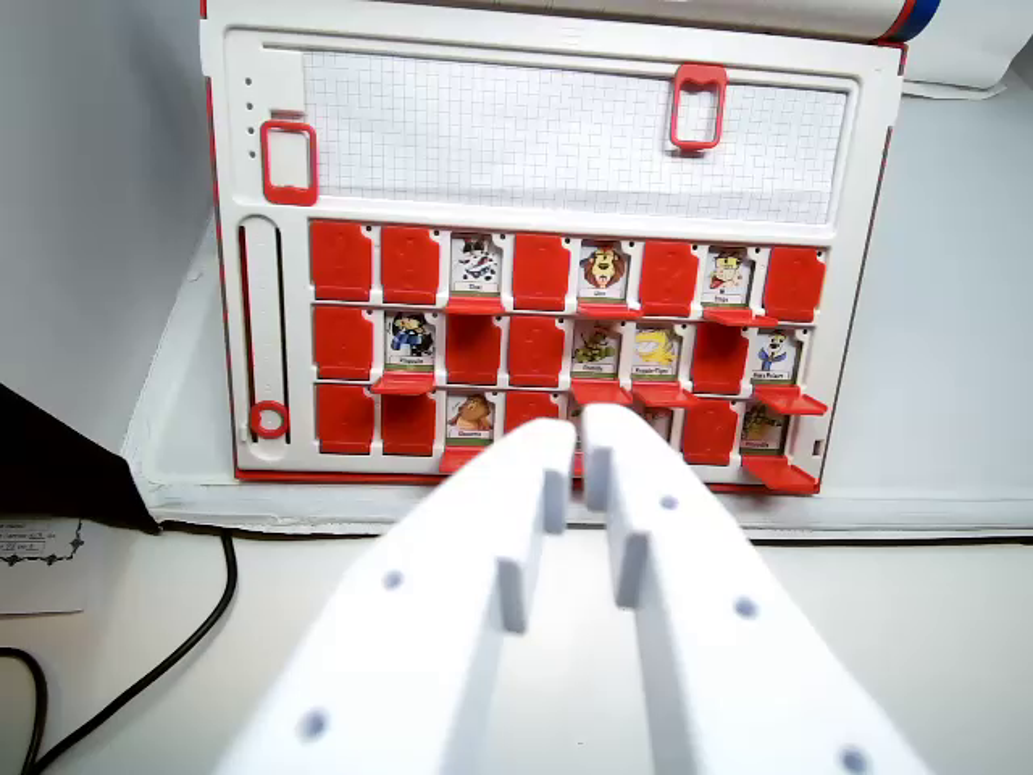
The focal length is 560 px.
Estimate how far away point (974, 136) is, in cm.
52.9
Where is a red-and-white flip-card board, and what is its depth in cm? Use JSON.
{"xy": [541, 113], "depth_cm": 25.5}
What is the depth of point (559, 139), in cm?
25.9
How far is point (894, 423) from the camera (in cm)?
35.2
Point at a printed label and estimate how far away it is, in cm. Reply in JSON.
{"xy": [41, 541], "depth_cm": 28.2}
